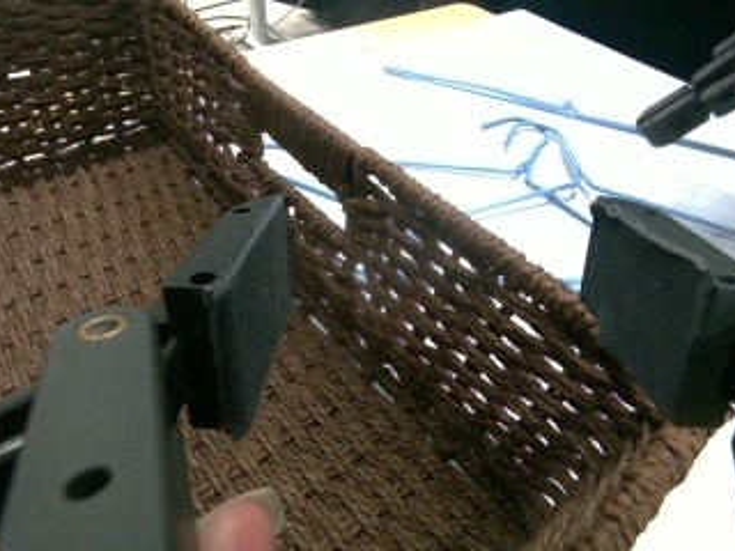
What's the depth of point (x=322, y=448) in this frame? 22.8 cm from the camera.
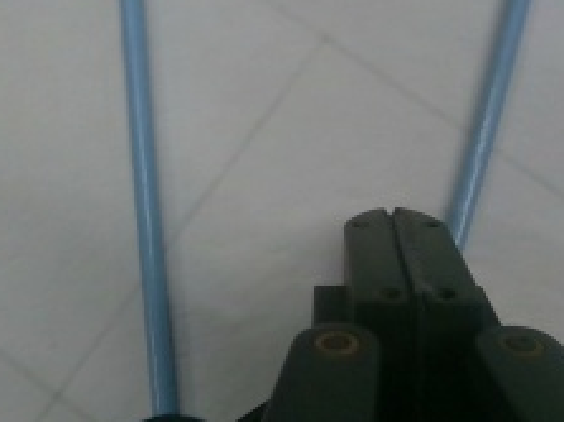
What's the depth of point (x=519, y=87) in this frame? 11.3 cm from the camera.
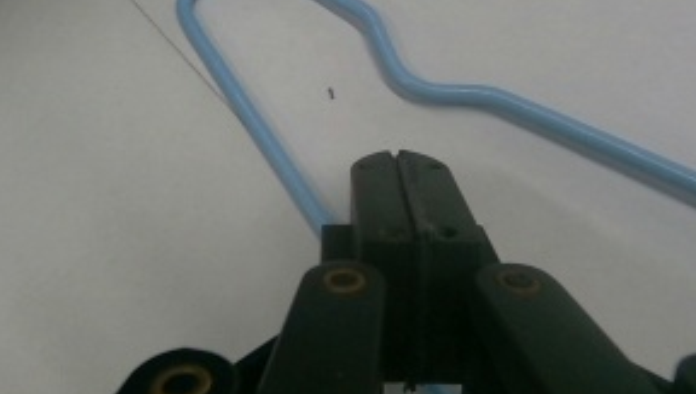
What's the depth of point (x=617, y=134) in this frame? 11.7 cm from the camera.
